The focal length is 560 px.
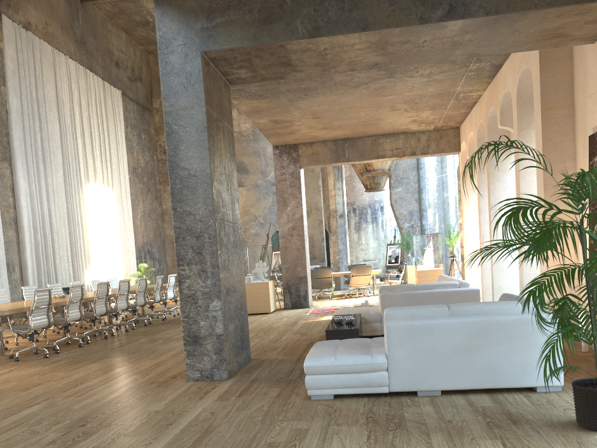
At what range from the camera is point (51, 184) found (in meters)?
18.1

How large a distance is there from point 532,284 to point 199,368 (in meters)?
3.50

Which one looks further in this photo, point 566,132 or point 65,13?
point 65,13

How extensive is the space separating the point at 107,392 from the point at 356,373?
2558 millimetres

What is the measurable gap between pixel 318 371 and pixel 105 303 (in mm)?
6832

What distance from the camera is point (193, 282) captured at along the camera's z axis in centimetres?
566

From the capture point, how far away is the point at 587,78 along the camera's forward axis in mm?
6548

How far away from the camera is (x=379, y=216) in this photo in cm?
2662

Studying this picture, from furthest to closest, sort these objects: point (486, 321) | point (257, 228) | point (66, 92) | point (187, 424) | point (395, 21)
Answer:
1. point (257, 228)
2. point (66, 92)
3. point (395, 21)
4. point (486, 321)
5. point (187, 424)

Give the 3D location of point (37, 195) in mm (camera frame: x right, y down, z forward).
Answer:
(-7920, -838, 17233)

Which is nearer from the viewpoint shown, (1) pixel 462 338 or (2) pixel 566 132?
(1) pixel 462 338

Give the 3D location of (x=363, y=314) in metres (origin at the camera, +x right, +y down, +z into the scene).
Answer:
(0.92, 1.25, 7.73)

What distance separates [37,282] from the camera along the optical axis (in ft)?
55.0

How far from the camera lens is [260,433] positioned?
12.1ft

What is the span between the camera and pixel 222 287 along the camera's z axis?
5.68 m

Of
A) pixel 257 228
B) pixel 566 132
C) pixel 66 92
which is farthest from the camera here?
pixel 257 228

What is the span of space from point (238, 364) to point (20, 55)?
15113 mm

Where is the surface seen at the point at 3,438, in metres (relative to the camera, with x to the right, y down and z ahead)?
(-2.20, 1.59, 3.97)

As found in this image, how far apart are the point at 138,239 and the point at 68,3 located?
9245 mm

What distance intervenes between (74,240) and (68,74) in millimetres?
5742

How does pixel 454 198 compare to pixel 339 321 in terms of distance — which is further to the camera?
pixel 454 198

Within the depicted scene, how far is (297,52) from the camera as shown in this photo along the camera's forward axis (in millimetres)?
5966

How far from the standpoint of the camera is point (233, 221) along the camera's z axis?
6423 mm
